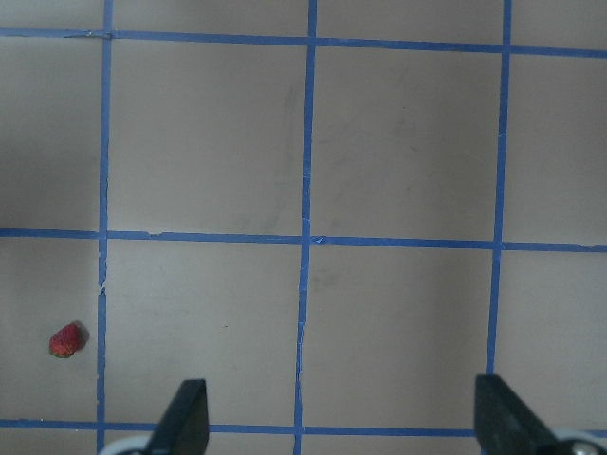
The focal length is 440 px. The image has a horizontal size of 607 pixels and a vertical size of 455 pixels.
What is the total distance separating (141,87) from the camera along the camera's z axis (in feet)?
1.706

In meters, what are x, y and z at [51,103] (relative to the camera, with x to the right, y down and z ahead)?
(-0.299, -0.148, 0.518)

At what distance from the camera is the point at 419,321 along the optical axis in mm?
538

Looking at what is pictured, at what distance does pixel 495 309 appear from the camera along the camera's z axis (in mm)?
539

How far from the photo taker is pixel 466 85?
529mm

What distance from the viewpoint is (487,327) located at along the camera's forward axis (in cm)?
54.0

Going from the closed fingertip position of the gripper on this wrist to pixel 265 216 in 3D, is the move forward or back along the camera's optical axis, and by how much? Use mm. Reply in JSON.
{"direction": "forward", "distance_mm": 368}

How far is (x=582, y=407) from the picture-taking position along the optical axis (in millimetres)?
545

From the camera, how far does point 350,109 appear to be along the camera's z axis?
527mm

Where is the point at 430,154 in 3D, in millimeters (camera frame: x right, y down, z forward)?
(151, -90, 531)

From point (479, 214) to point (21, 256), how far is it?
551 millimetres

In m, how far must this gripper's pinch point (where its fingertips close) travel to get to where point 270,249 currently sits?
0.375

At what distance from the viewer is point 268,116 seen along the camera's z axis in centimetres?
52.5

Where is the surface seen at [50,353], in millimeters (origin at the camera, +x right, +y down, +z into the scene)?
(-291, 142, 503)

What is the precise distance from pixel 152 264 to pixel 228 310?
0.106 metres

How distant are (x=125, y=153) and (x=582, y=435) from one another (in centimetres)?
66.0

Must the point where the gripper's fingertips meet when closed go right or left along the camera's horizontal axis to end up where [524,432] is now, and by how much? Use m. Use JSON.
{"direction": "right", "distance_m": 0.044}

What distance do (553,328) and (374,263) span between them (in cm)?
23.7

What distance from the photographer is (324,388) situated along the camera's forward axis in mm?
537

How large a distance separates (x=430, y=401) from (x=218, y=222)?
1.112ft

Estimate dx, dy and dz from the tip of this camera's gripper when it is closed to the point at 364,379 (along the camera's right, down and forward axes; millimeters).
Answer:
(61, 126, 377)

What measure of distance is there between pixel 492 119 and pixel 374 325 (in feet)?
0.943
